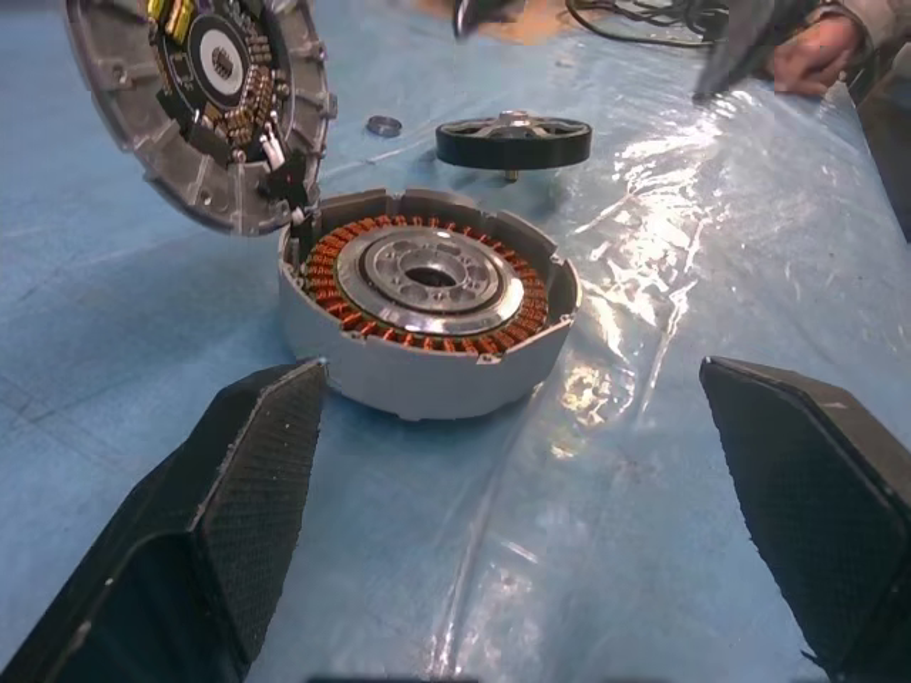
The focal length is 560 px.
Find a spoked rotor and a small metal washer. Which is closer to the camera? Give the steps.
Spoked rotor: at (513, 141), depth ≈ 27.3 cm
Small metal washer: at (383, 127), depth ≈ 33.0 cm
Compare the depths: 27.3 < 33.0
Closer to the camera: spoked rotor
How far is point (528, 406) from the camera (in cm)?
18.6
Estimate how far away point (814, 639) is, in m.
0.072
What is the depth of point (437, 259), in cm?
18.6
